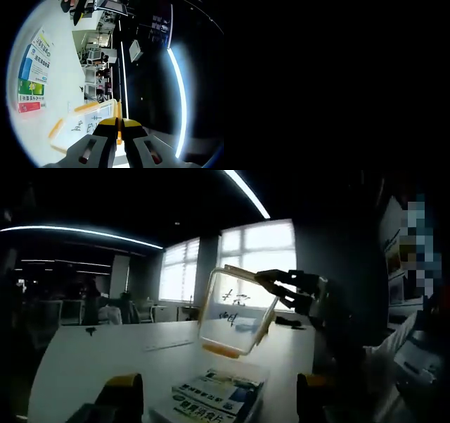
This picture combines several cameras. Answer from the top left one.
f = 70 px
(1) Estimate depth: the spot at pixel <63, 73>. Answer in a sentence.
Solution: I'd say 378 mm.
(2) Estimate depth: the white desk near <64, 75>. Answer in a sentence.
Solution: I'd say 401 mm.
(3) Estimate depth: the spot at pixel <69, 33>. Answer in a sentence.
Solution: I'd say 328 mm.
